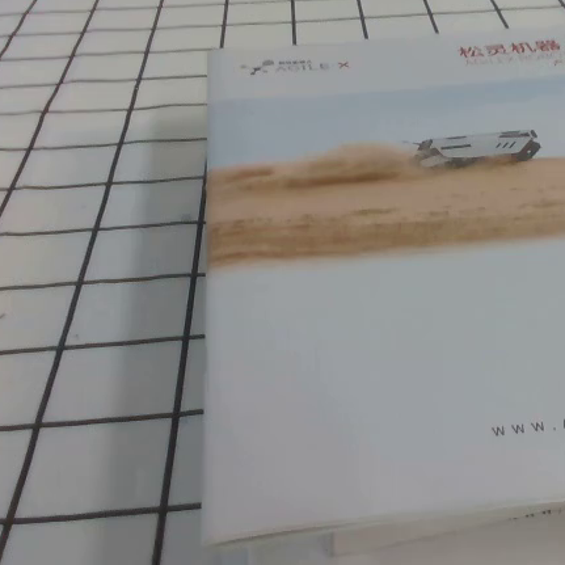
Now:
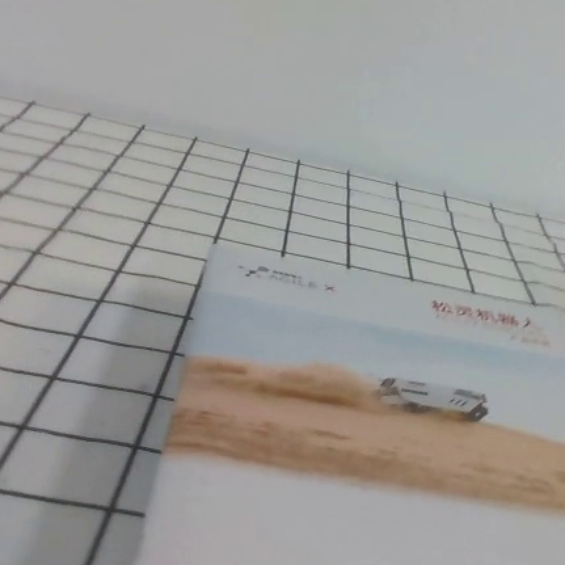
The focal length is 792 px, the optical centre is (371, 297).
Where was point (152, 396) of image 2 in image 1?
[197, 223]
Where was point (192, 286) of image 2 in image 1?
[208, 105]
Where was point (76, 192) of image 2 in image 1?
[68, 39]
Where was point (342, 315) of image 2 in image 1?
[364, 88]
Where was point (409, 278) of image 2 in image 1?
[435, 35]
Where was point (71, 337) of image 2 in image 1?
[102, 186]
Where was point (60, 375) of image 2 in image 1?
[102, 225]
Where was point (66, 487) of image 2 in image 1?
[135, 327]
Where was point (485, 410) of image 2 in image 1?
[537, 146]
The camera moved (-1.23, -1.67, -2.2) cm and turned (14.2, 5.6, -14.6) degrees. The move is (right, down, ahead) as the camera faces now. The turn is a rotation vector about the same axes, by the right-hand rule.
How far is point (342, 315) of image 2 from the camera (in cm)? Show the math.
Same point in image 1: (364, 88)
Lens distortion: small
With the camera's turn undone = (364, 88) rotated by (-14.2, -5.6, 14.6) degrees = (315, 282)
Parallax in y = 282 - 315 = -33 px
Pixels from centre = 282 - 297 = -15 px
Depth = (focal length * move down - pixels from centre * move ahead) / parallax = (792 * (-1.67) - (-15) * (-2.2)) / (-33) = (-1322.64 - 33) / (-33) = -1355.64 / (-33) = 41.1 cm
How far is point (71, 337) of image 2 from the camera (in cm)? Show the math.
Same point in image 1: (102, 186)
Lens distortion: small
With the camera's turn undone = (102, 186) rotated by (-14.2, -5.6, 14.6) degrees = (31, 305)
Parallax in x = 31 - 71 = -40 px
Pixels from centre = 31 - 371 = -340 px
Depth = (focal length * move right - pixels from centre * move ahead) / parallax = (792 * (-1.23) - (-340) * (-2.2)) / (-40) = (-974.16 - 748) / (-40) = -1722.16 / (-40) = 43.1 cm
